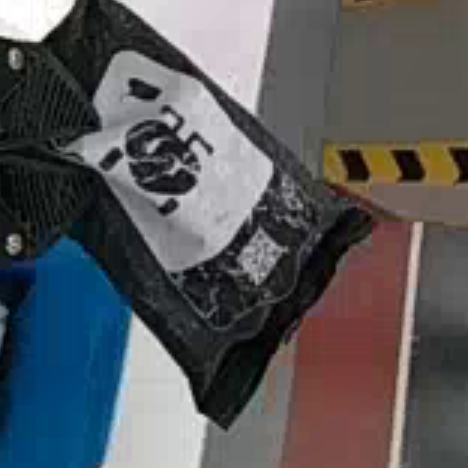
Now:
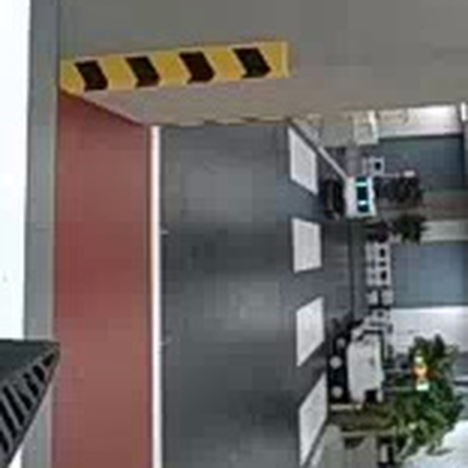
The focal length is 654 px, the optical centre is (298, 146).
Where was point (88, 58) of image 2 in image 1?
[352, 147]
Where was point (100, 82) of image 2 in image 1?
[362, 173]
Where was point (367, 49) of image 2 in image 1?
out of view
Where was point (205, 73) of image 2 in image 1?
out of view
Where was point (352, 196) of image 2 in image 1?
out of view
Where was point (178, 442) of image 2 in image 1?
out of view
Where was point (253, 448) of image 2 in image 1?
out of view
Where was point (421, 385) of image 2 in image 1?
out of view
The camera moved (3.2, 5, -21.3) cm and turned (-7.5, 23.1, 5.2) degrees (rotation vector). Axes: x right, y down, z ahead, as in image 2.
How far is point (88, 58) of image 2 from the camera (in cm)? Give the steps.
In image 1: (352, 147)
Lens distortion: small
Without the rotation = (352, 147) rotated by (7.5, -23.1, -5.2) degrees = (76, 65)
Disparity in x = 76 - 88 = -12 px
Pixels from centre = 76 - 298 = -222 px
Depth = (focal length * move right - pixels from centre * move ahead) / disparity = (654 * 3.2 - (-222) * (-21.3)) / (-12) = (2092.8 - 4728.6) / (-12) = -2635.8 / (-12) = 219.7 cm
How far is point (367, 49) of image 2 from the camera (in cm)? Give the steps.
In image 1: out of view, so can't triangulate
Depth by eye ≈ 203.6 cm
